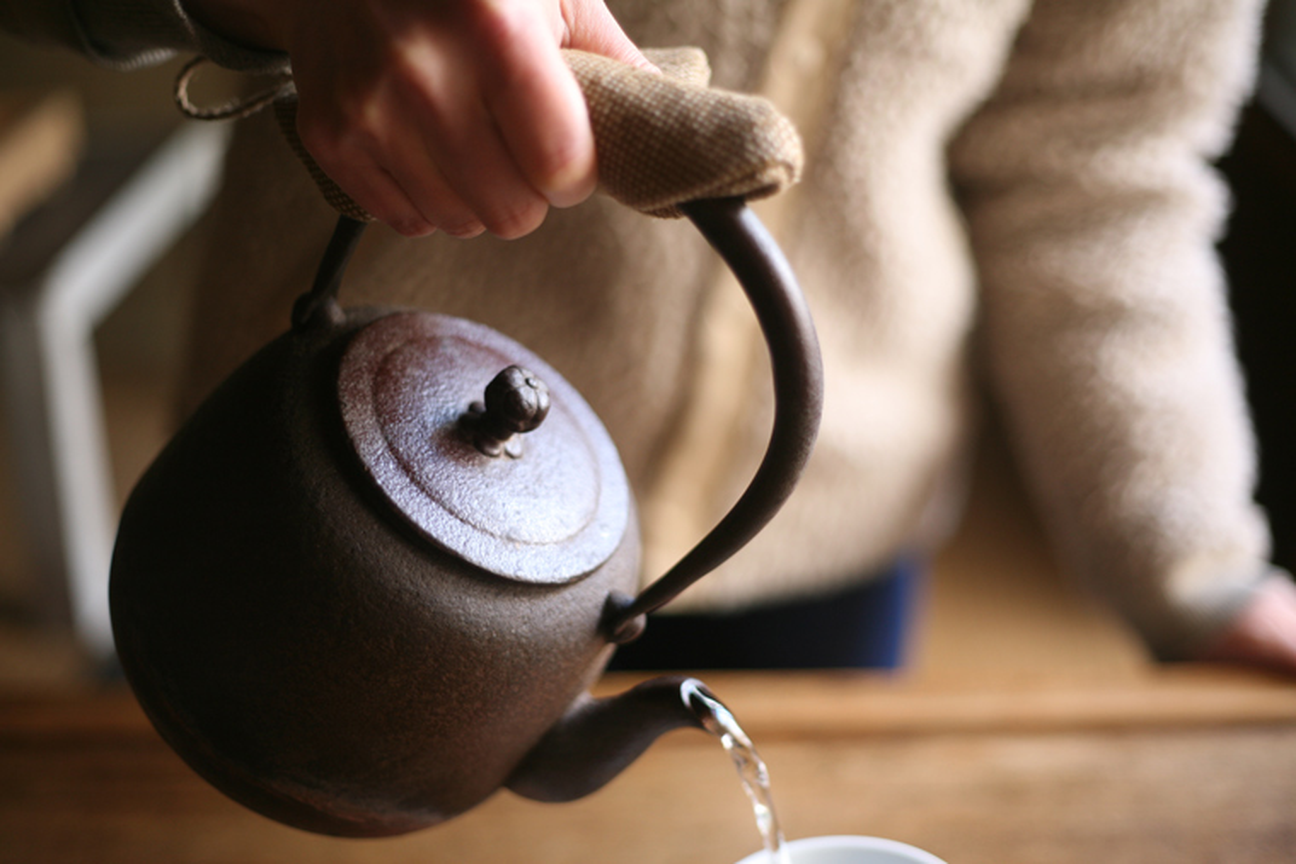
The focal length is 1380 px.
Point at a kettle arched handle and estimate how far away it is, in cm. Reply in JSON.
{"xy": [790, 403], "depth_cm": 34.9}
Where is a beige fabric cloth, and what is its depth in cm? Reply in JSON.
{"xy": [648, 135], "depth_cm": 33.7}
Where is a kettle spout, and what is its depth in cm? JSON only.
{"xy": [604, 738], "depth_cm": 41.1}
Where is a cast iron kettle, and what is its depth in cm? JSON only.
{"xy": [416, 563], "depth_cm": 36.9}
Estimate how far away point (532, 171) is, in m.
0.346
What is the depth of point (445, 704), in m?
0.376
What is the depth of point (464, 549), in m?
0.369
